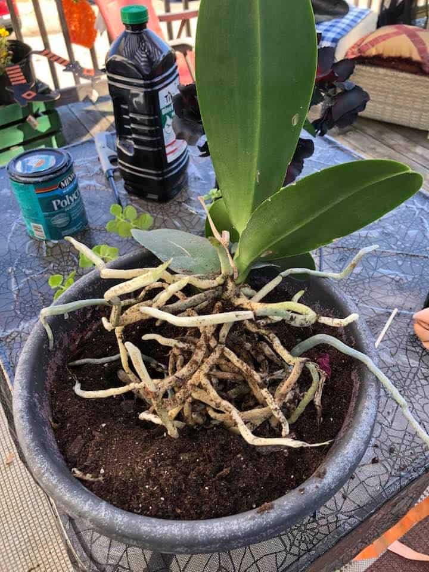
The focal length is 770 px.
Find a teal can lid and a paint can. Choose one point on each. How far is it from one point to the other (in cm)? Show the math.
Teal can lid: at (38, 164), depth ≈ 100.2 cm
Paint can: at (47, 193), depth ≈ 100.4 cm
Offset in the image plane ≈ 4.0 cm
Depth offset = 100.4 - 100.2 = 0.2 cm
Distance = √(offset in the image plane² + depth offset²) = √(4.0² + 0.2²) = 4.0 cm
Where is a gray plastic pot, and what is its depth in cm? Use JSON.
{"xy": [162, 528], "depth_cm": 53.4}
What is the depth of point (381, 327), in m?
0.899
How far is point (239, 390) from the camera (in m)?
0.641
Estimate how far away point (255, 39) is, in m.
0.563
